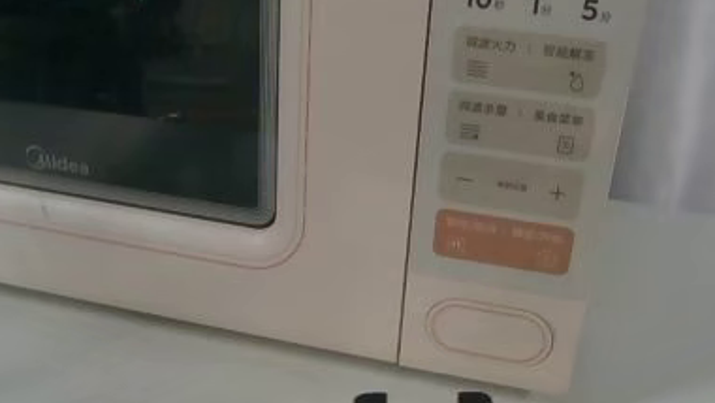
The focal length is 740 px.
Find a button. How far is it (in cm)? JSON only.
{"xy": [514, 185], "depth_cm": 30.8}
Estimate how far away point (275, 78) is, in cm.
31.9
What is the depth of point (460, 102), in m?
0.301
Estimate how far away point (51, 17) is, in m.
0.332
